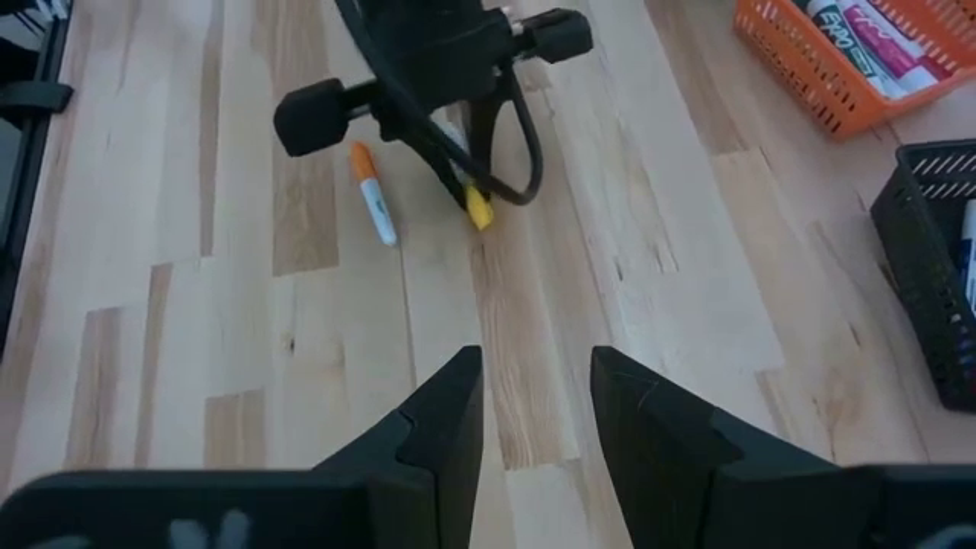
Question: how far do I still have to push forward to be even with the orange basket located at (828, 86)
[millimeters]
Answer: 245 mm

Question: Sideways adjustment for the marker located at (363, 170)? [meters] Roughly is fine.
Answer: 0.10 m left

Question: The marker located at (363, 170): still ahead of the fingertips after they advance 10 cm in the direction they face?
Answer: yes

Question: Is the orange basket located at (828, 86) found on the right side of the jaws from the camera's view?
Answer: yes

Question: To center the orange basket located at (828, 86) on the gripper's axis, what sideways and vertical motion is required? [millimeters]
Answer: 208 mm right and 60 mm up

